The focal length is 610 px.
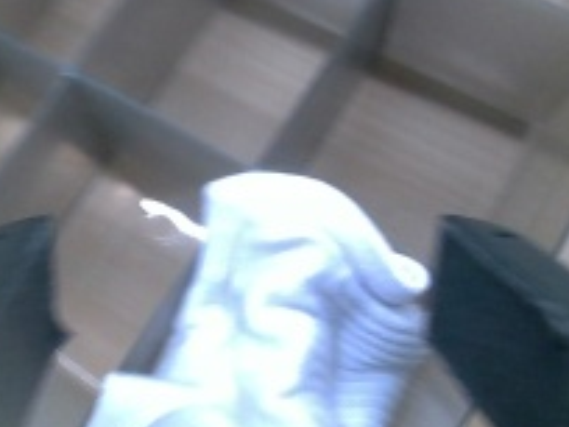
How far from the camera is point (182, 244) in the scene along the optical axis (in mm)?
192

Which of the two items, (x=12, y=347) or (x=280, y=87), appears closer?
(x=12, y=347)

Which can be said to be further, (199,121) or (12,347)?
(199,121)

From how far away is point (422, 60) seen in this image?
0.20 m

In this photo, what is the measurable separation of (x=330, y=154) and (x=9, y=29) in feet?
0.40

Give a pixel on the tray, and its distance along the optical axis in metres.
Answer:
[299,107], 0.156 metres

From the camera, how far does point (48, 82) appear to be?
175 mm

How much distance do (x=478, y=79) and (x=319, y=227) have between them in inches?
4.47

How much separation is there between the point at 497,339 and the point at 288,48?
0.513 ft

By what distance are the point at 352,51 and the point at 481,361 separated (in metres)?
0.12

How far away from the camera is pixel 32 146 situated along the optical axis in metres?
0.16

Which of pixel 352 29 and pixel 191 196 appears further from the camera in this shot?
pixel 191 196

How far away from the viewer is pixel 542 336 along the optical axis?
0.07 m

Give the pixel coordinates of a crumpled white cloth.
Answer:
(271,333)

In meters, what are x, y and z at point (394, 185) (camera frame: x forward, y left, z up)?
(0.197, -0.033, 0.009)

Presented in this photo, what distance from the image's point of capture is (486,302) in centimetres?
7.9

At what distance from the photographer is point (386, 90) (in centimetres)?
20.7

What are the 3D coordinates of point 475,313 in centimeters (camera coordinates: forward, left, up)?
(8.1, -2.4, -1.3)

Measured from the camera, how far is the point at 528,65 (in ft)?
0.60
